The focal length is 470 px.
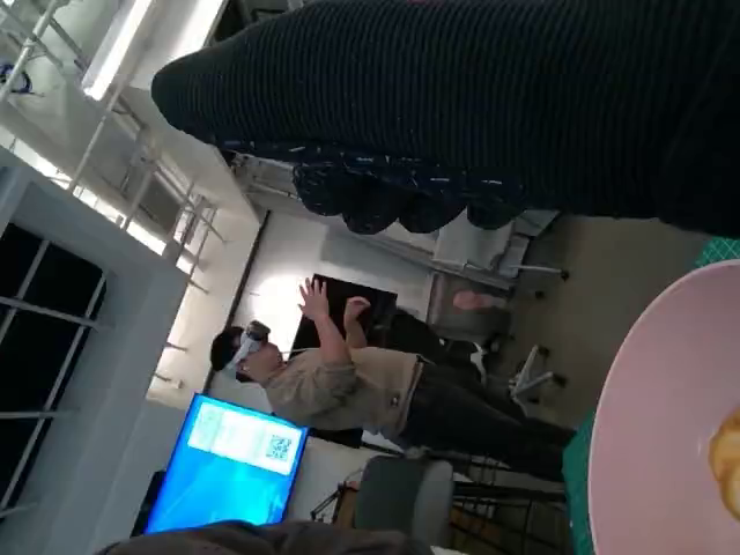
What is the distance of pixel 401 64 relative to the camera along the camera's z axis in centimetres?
10.3

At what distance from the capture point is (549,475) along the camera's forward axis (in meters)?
1.605

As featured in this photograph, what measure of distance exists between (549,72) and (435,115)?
25 mm

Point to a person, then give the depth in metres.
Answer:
(337, 383), 1.479 metres

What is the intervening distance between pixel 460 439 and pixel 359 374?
40.0cm

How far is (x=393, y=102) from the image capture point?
0.107 meters

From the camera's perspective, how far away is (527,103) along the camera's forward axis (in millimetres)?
95

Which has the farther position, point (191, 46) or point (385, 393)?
point (191, 46)

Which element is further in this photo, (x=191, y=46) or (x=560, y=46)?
(x=191, y=46)

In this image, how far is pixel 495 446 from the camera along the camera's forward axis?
1544 mm

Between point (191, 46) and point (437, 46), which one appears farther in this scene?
point (191, 46)

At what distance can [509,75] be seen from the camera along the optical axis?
0.094 metres

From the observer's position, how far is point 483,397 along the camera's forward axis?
65.55 inches

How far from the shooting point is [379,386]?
1540 mm

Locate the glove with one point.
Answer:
[463, 104]

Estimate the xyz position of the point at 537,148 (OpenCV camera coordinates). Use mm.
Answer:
(36, -27, 99)

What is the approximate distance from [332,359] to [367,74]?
4.660 feet

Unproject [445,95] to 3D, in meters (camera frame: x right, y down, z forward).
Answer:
(0.017, -0.039, 0.101)

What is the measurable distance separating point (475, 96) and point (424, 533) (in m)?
1.593
